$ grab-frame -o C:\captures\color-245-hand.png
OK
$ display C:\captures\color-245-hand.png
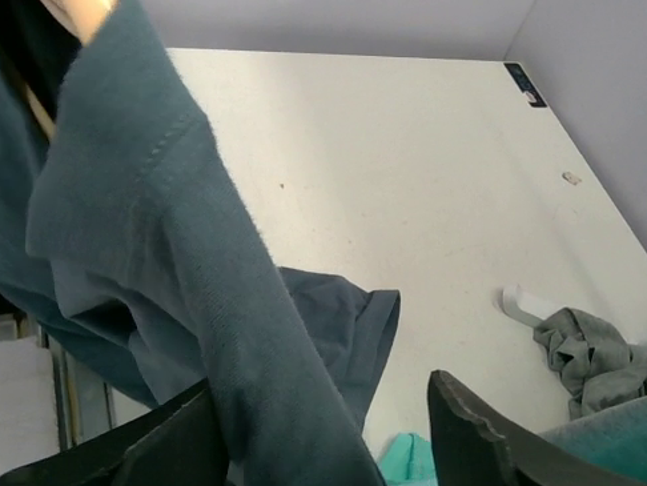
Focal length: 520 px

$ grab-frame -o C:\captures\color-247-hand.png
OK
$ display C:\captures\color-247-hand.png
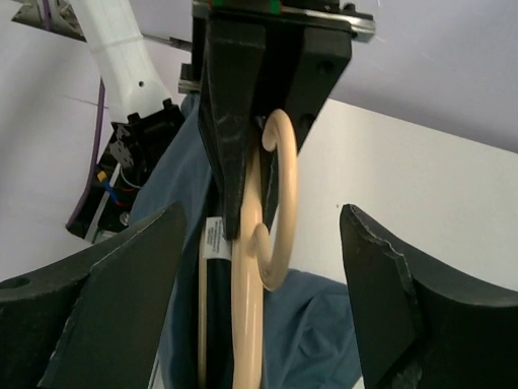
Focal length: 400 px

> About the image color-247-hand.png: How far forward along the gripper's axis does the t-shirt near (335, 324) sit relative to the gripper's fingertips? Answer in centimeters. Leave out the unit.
8.6
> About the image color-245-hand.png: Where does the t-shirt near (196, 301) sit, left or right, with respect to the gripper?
left
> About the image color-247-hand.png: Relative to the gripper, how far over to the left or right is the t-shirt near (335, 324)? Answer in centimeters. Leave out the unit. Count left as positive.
-7.8
